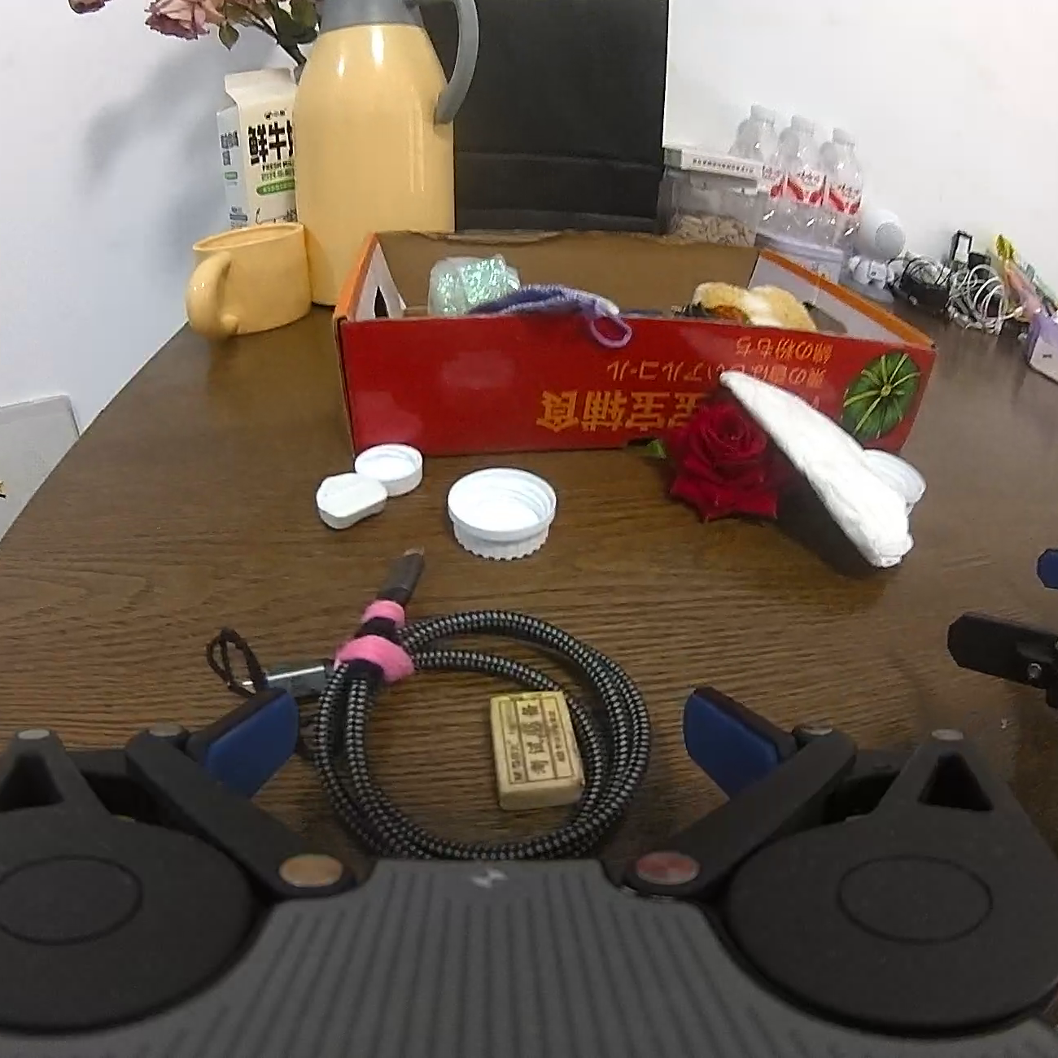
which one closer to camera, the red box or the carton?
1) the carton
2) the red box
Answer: 2
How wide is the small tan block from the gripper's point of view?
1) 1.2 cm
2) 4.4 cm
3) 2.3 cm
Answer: 3
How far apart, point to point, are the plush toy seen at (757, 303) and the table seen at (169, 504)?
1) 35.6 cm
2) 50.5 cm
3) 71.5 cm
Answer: 1
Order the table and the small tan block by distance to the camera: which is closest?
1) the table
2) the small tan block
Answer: 2
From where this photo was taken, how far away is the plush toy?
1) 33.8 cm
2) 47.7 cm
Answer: 1
